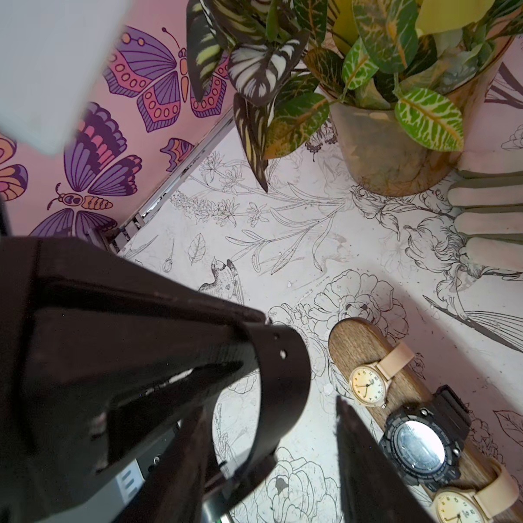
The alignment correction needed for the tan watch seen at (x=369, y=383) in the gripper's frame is 83 mm right and 115 mm down.
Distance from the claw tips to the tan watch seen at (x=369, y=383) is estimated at 185 mm.
